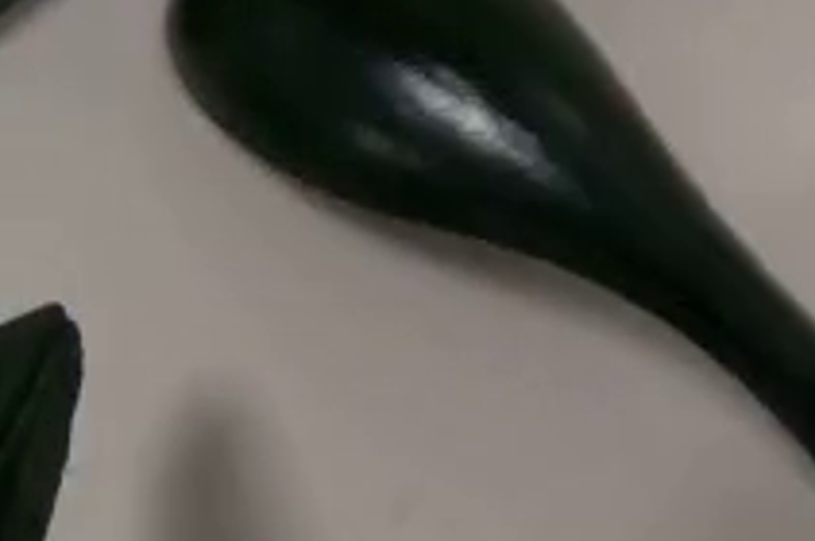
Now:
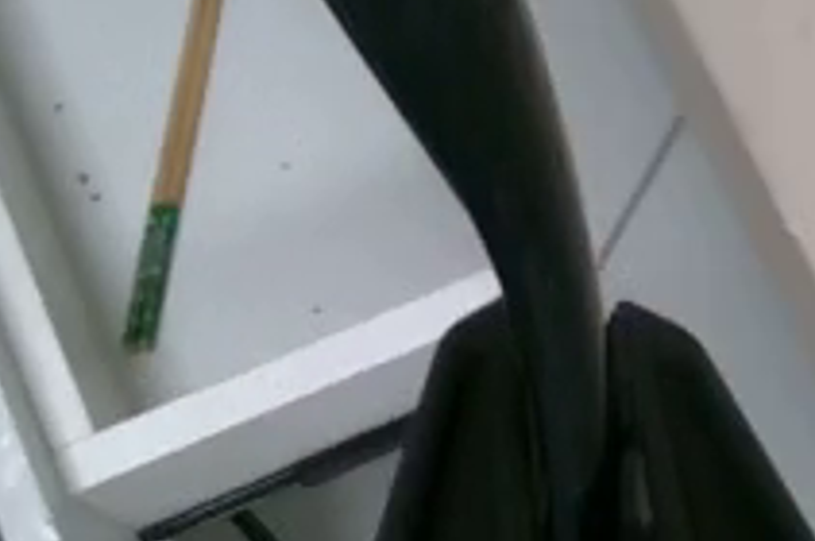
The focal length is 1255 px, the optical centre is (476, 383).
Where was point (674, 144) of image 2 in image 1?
hidden
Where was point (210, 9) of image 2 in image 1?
out of view
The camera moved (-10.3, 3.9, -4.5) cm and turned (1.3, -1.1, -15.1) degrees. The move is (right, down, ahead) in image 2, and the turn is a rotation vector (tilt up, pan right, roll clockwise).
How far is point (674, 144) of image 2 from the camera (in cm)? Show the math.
Same point in image 1: hidden, so can't triangulate
Estimated depth: about 27.2 cm
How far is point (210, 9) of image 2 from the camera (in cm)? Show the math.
Same point in image 1: out of view, so can't triangulate
Estimated depth: about 63.6 cm
